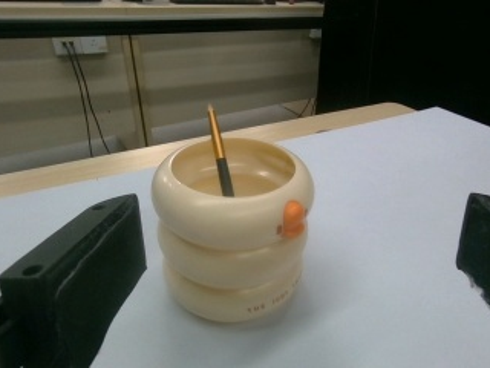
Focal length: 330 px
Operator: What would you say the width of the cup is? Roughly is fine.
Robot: Something like 92 mm.
